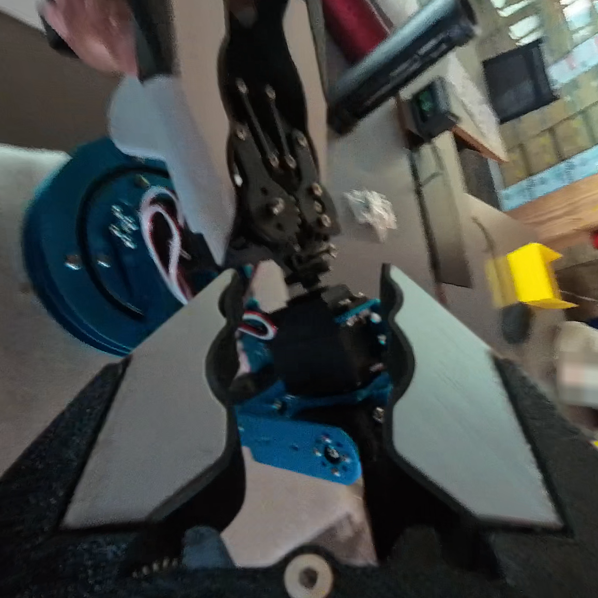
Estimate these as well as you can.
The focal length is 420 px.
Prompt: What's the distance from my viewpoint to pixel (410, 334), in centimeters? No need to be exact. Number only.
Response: 10

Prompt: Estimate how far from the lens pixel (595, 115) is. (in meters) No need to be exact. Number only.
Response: 3.69

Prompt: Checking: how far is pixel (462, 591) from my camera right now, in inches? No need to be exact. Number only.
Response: 2

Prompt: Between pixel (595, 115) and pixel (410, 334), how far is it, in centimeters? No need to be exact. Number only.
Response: 475

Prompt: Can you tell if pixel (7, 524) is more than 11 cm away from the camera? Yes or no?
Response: no

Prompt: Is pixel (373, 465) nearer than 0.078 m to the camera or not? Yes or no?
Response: no

